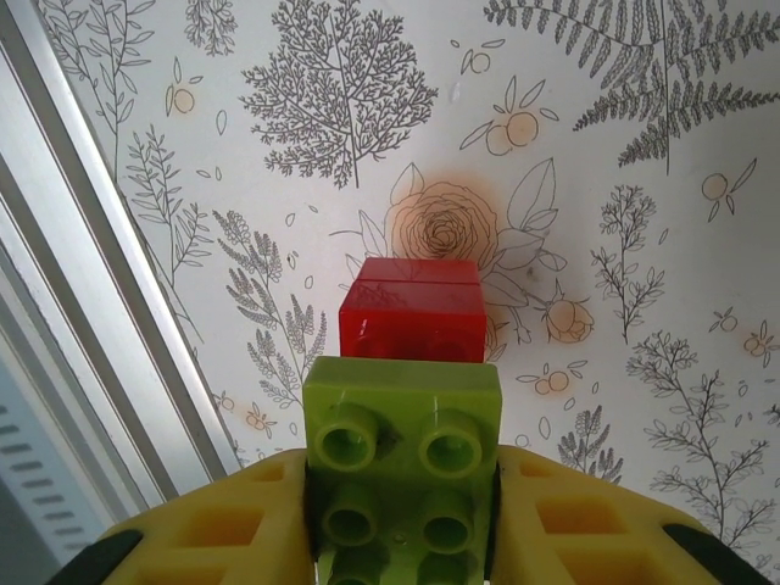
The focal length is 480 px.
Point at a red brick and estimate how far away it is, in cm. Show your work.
Position in the image: (413, 319)
Endpoints: (341, 306), (484, 312)
Apparent span = sqrt((484 - 341)^2 + (312 - 306)^2) = 143 px
Physical span ≈ 3.2 cm
Depth = focal length * physical span / apparent span = 480 * 3.2 / 143 = 10.7 cm
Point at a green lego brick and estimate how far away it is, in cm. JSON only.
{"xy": [402, 421], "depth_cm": 7.8}
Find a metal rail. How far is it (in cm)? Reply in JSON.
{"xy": [111, 306], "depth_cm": 19.6}
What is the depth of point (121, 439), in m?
0.223
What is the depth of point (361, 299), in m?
0.113
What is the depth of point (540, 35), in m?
0.145
